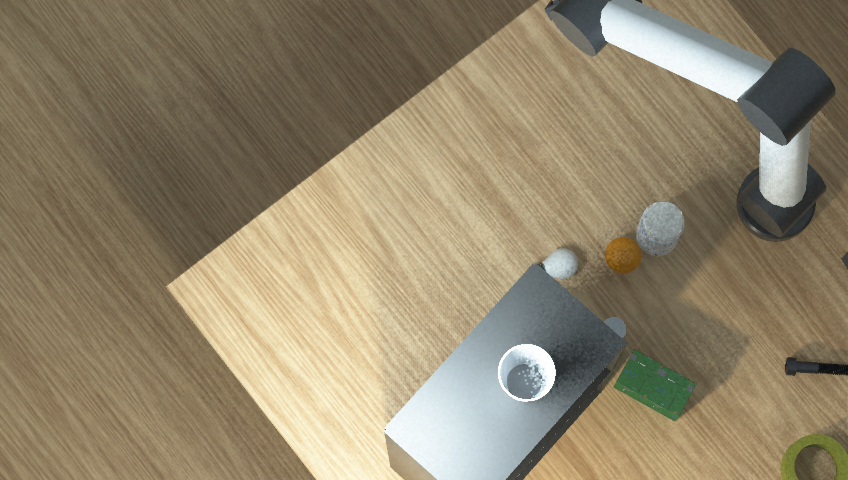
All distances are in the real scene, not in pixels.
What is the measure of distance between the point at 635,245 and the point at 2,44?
1587 millimetres

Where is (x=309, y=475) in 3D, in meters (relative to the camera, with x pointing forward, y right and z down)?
(4.961, -0.226, 0.465)

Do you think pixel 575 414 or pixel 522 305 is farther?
pixel 575 414

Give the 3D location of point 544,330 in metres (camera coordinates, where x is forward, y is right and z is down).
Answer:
(3.689, 0.177, 0.133)

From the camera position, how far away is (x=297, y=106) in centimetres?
510.3

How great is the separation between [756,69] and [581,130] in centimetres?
60.1

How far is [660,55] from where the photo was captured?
3.82 metres

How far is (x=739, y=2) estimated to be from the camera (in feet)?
16.86

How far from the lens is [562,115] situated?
428.6cm

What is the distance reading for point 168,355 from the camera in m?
5.01

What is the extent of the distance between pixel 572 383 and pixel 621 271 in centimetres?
55.8

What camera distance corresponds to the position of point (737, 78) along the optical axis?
373.8 cm

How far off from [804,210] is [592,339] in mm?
626

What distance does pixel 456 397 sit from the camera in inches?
144.54

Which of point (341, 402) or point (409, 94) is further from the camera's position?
point (409, 94)

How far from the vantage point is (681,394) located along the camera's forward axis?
4.12 m

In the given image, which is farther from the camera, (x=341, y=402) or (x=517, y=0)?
(x=517, y=0)
